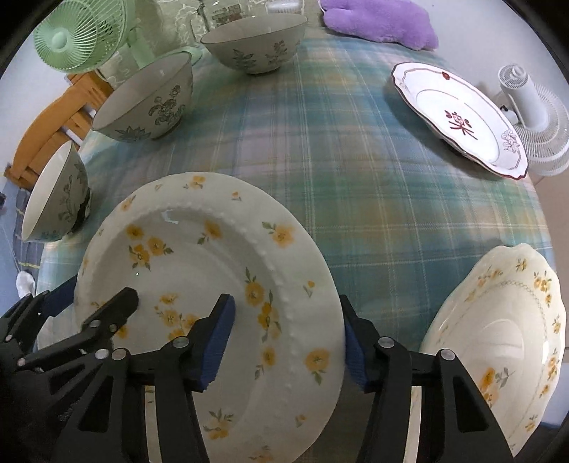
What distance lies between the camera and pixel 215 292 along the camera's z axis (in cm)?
12.3

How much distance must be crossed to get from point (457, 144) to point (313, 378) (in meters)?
0.180

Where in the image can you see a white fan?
(533, 118)

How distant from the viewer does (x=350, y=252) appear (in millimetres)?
132

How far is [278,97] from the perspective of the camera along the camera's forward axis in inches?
7.39

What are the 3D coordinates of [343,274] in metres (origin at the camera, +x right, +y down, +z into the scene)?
(0.037, 0.018, 0.129)

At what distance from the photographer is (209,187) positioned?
0.121 metres

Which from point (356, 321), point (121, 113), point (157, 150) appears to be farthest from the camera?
point (157, 150)

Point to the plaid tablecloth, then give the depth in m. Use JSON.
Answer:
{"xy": [355, 171], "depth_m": 0.150}

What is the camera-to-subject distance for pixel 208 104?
20.0cm

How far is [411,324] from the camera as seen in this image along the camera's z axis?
0.113 metres

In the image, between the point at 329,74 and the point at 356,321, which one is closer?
the point at 356,321

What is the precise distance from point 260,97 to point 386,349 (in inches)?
9.27

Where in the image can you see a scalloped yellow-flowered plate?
[498,331]

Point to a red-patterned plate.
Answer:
(458, 114)

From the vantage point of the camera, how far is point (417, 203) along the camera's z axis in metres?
0.136

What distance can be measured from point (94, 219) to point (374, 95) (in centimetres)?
33.0

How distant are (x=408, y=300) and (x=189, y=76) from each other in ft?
0.839

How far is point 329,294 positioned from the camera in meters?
0.093

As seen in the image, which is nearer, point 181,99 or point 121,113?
point 121,113

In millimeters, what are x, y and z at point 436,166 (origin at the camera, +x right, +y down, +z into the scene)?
(130, -66, 144)
